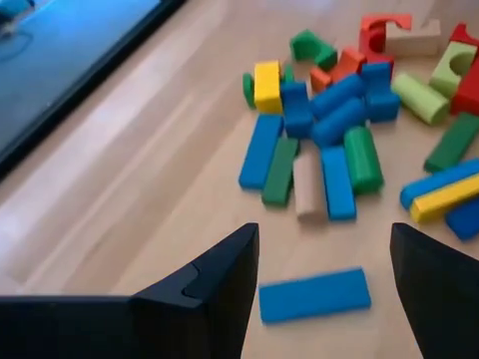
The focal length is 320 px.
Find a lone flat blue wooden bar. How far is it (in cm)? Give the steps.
Pixel: (313, 295)
Endpoints: (259, 304), (368, 287)
Size in pixels = sqrt((368 - 259)^2 + (304 - 287)^2) = 110 px
Actual size: about 9.1 cm
Distance from the camera = focal length * actual size / size in pixels = 320 * 9.1 / 110 = 26.5 cm
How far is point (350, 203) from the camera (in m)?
0.298
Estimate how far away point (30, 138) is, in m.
0.425
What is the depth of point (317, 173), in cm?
31.9
